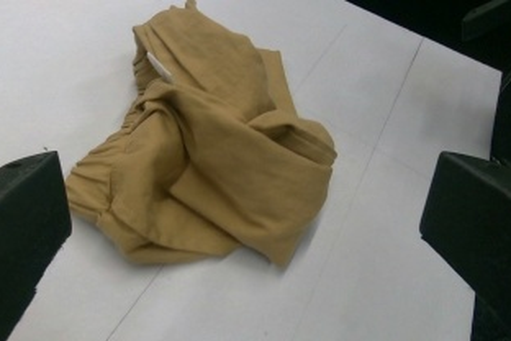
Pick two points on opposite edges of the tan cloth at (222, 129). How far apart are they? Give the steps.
Real span ≈ 14.9 cm
Opposite edges: (164, 260), (258, 51)
Apparent span = √((258 - 164)² + (260 - 51)²) = 229 px
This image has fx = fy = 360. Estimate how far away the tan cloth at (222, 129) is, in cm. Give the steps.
Distance = focal length · real span / apparent span = 360 · 14.9 / 229 = 23.4 cm
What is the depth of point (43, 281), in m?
0.207
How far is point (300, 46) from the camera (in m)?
0.398
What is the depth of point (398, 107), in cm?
37.4
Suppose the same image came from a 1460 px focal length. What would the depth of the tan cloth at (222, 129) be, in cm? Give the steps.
Distance = focal length · real span / apparent span = 1460 · 14.9 / 229 = 95.0 cm
